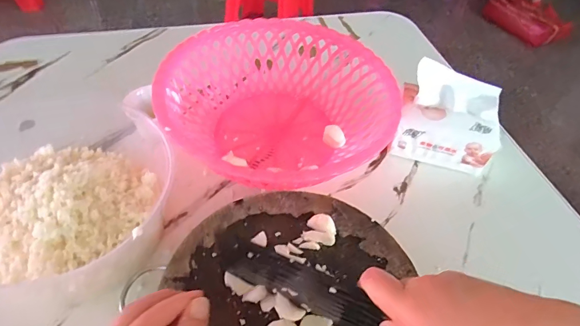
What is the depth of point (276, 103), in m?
0.477
